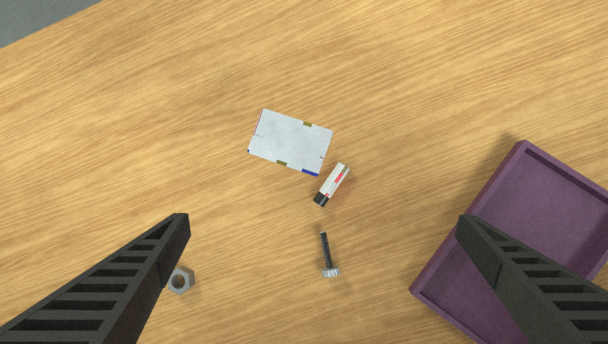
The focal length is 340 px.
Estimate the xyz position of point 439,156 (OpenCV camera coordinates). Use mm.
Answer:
(143, -16, 360)

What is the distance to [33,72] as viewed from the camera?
437 mm

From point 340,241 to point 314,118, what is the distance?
0.137m

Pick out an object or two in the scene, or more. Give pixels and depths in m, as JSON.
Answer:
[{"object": "tray", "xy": [533, 217], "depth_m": 0.341}, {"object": "battery", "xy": [331, 184], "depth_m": 0.361}, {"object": "nut", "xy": [175, 283], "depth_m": 0.388}, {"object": "card", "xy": [290, 142], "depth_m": 0.383}, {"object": "bolt", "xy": [328, 258], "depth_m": 0.359}]

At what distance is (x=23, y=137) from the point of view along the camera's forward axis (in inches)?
17.10

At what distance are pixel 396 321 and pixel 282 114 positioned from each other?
0.253 metres

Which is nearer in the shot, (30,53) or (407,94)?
(407,94)

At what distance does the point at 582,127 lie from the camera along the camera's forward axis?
342mm

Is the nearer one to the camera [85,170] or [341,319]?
[341,319]

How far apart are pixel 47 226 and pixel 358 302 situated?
1.260 ft

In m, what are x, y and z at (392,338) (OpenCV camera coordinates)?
(0.092, 0.174, 0.357)

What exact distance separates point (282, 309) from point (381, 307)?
0.106m

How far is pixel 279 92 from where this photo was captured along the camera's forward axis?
15.31 inches

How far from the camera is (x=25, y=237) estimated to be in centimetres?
42.6

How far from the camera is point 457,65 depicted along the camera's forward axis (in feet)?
1.189

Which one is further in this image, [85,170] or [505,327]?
[85,170]

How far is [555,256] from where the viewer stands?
1.105 feet

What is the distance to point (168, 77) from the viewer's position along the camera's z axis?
41.0 centimetres
